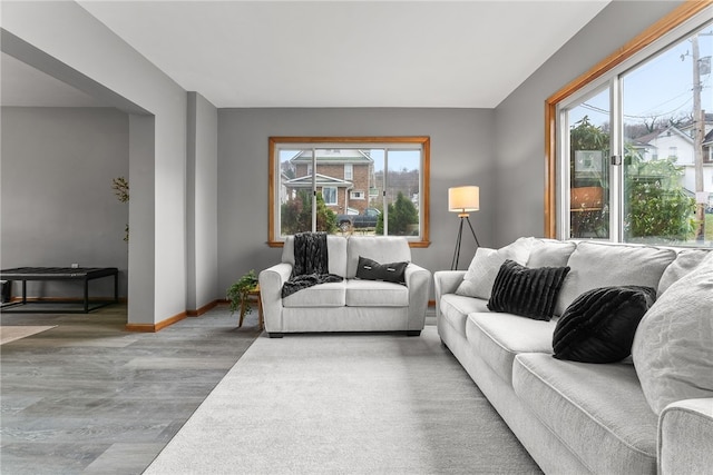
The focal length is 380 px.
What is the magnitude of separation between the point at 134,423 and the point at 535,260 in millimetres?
2678

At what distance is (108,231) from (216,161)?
1.83 meters

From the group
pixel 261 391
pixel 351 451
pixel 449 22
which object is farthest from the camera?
pixel 449 22

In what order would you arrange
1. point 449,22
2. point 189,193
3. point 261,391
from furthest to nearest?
point 189,193 → point 449,22 → point 261,391

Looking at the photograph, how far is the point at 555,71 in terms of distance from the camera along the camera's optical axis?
138 inches

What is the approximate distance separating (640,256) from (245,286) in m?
3.30

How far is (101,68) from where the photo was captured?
2996 millimetres

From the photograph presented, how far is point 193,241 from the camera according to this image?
443cm

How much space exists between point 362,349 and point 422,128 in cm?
310

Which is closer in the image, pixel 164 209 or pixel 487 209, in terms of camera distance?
pixel 164 209

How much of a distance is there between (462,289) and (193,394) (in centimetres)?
208

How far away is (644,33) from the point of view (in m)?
2.42

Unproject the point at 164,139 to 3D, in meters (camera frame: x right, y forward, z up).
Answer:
(-1.99, 3.96, 1.02)

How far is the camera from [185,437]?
6.00 feet

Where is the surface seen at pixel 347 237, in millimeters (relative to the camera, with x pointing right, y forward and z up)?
(-110, 4418, 0)

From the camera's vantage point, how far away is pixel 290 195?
5152mm

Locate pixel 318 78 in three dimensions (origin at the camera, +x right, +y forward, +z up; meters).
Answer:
(-0.41, 4.04, 1.69)

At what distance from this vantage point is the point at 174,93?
13.6 ft

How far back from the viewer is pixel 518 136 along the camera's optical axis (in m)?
4.29

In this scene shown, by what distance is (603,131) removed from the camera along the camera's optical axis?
9.93ft

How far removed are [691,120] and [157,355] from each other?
399 cm

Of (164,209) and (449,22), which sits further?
(164,209)

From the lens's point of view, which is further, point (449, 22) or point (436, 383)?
point (449, 22)
